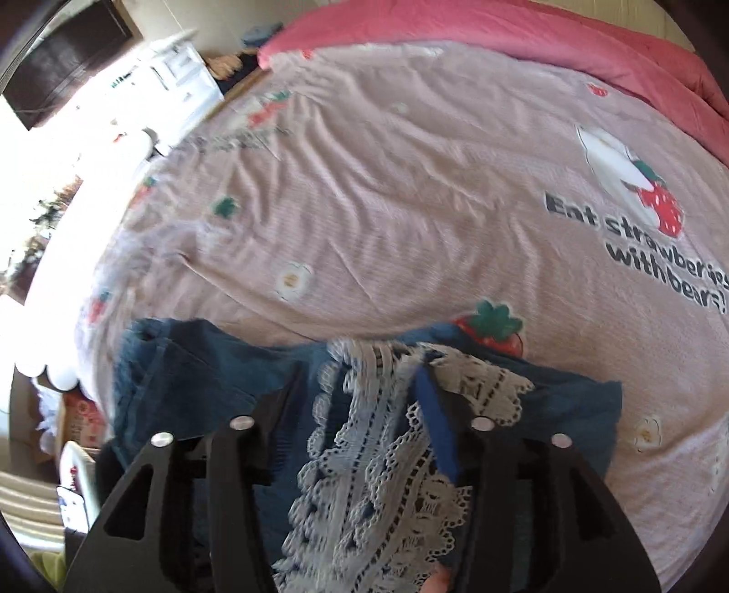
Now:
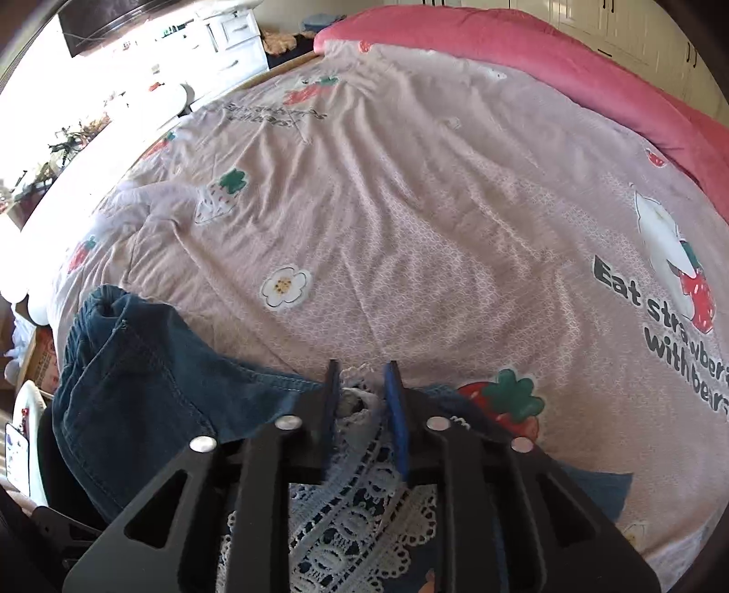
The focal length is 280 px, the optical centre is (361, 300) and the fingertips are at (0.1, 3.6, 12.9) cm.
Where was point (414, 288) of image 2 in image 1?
[394, 255]
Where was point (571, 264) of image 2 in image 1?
[523, 205]
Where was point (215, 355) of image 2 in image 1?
[250, 346]
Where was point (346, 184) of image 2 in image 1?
[321, 186]
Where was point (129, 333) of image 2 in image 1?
[172, 347]
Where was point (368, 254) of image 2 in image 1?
[351, 238]
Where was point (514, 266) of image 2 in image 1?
[472, 218]
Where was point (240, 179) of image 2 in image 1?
[230, 204]
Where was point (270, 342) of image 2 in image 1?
[291, 326]
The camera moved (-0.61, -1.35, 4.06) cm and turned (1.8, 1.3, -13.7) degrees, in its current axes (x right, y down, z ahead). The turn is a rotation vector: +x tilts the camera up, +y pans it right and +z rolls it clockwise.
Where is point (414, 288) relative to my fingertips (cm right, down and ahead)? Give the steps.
Match in image 1: (394, 255)
Lens distortion: small
Corrected for the turn = (394, 255) rotated by (-1.8, -1.3, 13.7) degrees = (396, 272)
Disparity in x = 396 − 414 = -18 px
Pixels from centre = 396 − 361 = 35 px
Depth = (focal length × move right − pixels from centre × move ahead) / disparity = (280 × (-0.61) − 35 × 4.06) / (-18) = (-170.8 − 142.1) / (-18) = -312.9 / (-18) = 17.4 cm
Right of the camera = (x − centre x) × depth / focal length = (414 − 361) × 17.4 / 280 = 3.3 cm
Down from the camera = (y − centre y) × depth / focal length = (288 − 300) × 17.4 / 280 = -0.7 cm
From the fingertips = (right, down, depth) − fingertips = (3.3, -0.7, 17.4) − (0.1, 3.6, 12.9) = (3.2, -4.3, 4.5) cm
If I closed now, would that point be between the fingertips? no
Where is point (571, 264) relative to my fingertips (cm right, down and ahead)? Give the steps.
Match in image 1: (523, 205)
Lens distortion: too large to triangulate
Depth ≈ 15.6 cm
Right of the camera ≈ 14.8 cm
Down from the camera ≈ -2.5 cm
From the fingertips = (right, down, depth) − fingertips = (14.8, -2.5, 15.6) − (0.1, 3.6, 12.9) = (14.7, -6.1, 2.7) cm
If I closed now, would that point be between the fingertips? no
